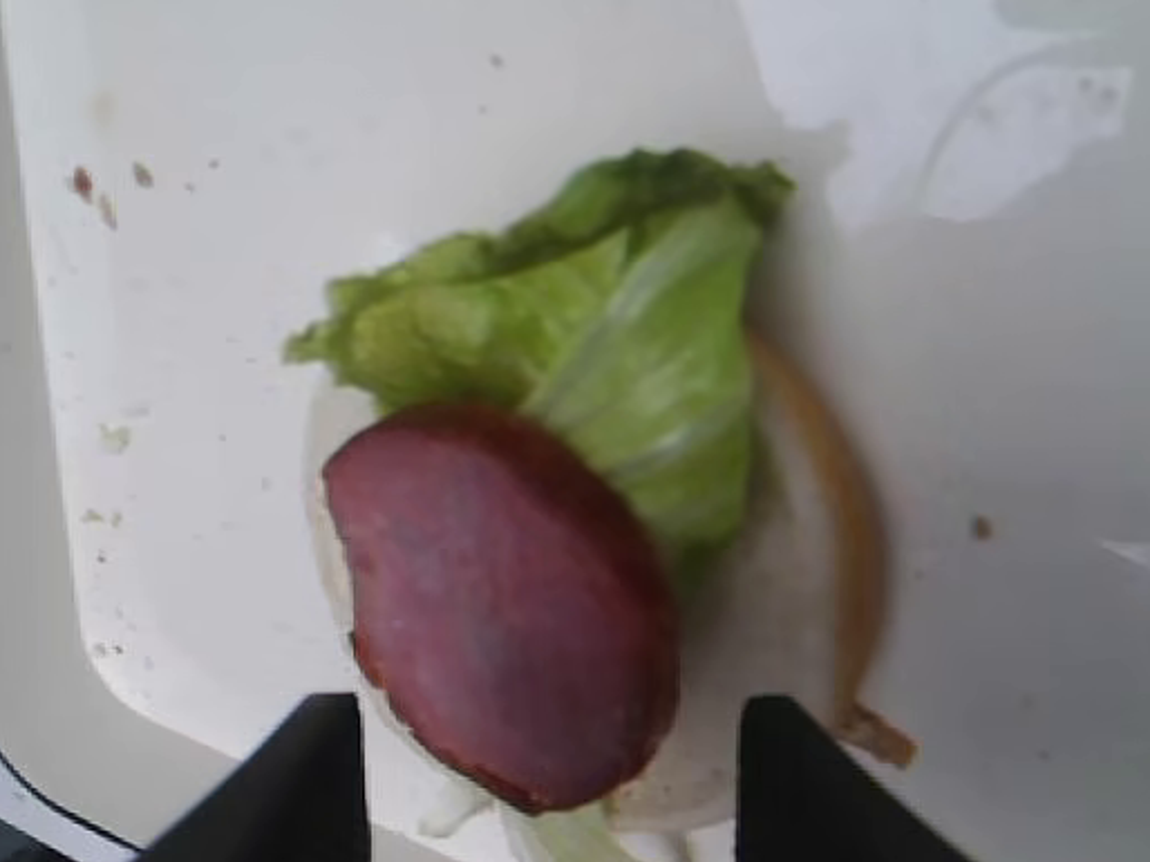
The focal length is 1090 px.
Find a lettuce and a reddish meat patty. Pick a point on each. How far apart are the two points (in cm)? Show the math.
Lettuce: pixel (589, 316), depth: about 12.4 cm
Reddish meat patty: pixel (515, 614), depth: about 13.3 cm
Difference in the image plane: about 3.6 cm
Depth difference = 13.3 - 12.4 = 0.9 cm
Total distance = sqrt(difference in the image plane^2 + depth difference^2) = sqrt(3.6^2 + 0.9^2) = 3.7 cm
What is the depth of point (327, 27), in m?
0.162
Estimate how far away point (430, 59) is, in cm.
15.5
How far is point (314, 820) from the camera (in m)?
0.098
